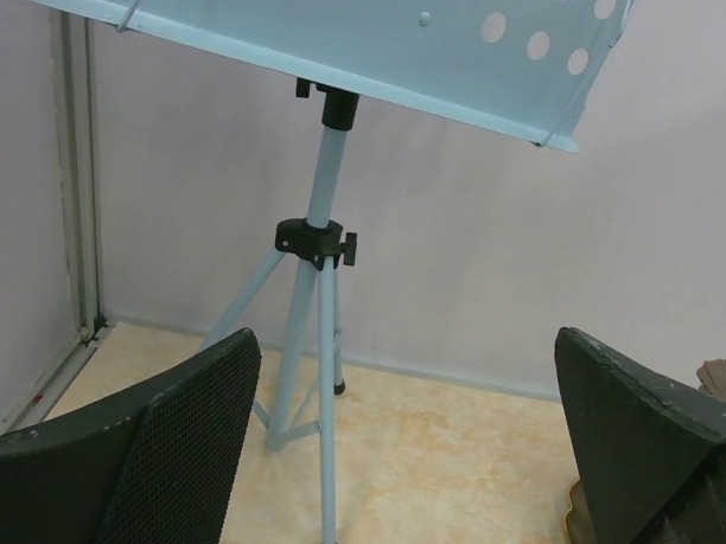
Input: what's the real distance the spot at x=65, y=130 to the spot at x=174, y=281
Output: 23.1 centimetres
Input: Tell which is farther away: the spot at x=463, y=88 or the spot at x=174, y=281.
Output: the spot at x=174, y=281
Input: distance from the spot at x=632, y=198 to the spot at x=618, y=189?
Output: 2.6 centimetres
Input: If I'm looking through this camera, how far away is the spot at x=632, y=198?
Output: 65.6 centimetres
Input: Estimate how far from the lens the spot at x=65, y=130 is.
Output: 61.4 centimetres
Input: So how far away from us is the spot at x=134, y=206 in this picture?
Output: 69.4 centimetres
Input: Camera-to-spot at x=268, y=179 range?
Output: 66.5 centimetres
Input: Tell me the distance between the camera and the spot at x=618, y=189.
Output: 65.1 centimetres
